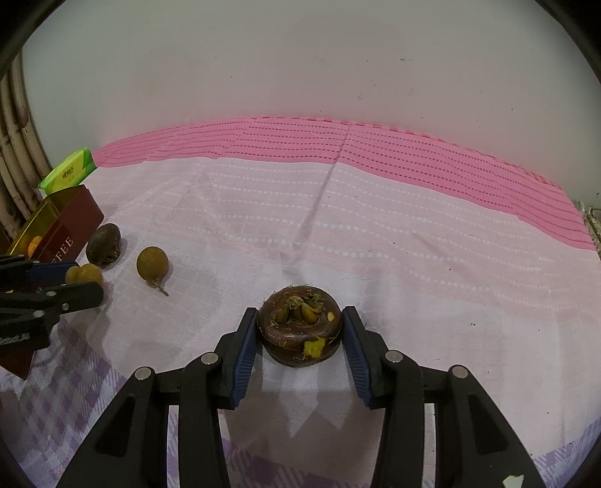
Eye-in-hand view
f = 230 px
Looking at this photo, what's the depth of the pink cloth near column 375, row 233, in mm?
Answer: approx. 170 millimeters
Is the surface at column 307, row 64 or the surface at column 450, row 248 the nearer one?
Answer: the surface at column 450, row 248
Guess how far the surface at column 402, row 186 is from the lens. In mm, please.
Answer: approx. 218 millimeters
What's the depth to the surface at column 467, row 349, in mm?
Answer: approx. 101 millimeters
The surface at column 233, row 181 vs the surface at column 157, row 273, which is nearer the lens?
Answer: the surface at column 157, row 273
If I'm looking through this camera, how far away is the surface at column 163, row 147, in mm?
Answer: approx. 335 millimeters
